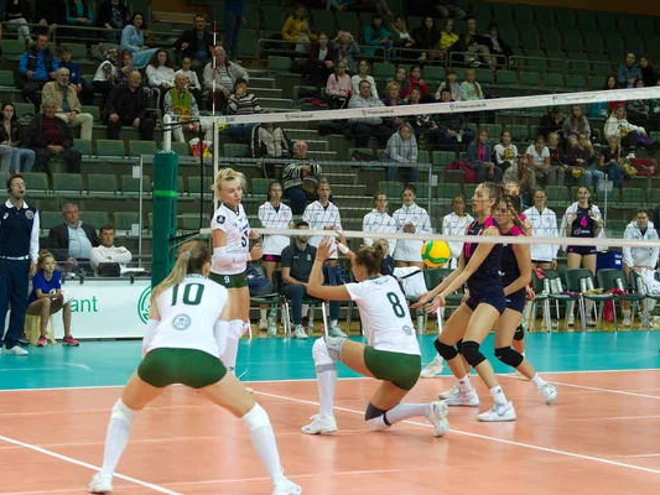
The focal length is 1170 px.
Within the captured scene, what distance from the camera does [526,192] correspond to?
1540 centimetres

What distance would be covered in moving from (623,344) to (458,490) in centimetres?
1025

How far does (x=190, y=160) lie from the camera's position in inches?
676

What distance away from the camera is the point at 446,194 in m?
16.8

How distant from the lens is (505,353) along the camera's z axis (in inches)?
387

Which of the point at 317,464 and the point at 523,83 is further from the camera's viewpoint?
the point at 523,83

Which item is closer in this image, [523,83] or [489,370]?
[489,370]

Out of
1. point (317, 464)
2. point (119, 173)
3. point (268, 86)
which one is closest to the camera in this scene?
point (317, 464)

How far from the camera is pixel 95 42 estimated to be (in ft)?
70.3

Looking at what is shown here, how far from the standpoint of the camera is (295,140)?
1944 cm

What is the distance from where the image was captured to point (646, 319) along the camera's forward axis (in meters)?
18.6

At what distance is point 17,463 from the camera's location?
7231 millimetres

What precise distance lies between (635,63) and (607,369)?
14.4 meters

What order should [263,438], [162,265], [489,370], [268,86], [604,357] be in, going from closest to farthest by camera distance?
1. [263,438]
2. [489,370]
3. [162,265]
4. [604,357]
5. [268,86]

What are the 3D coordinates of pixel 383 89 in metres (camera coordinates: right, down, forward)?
(1.02, -3.01, 22.32)

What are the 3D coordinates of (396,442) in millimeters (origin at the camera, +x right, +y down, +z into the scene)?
(469, 1369, 8205)

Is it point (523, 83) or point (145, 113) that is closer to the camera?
point (145, 113)

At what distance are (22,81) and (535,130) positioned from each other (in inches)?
328

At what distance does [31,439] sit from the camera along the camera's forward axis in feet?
26.6

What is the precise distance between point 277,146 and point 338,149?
5.21 feet

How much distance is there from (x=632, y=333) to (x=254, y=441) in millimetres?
12872

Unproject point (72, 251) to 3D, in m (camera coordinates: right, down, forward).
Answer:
(-3.41, 0.06, 15.48)

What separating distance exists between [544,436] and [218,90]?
12.6 metres
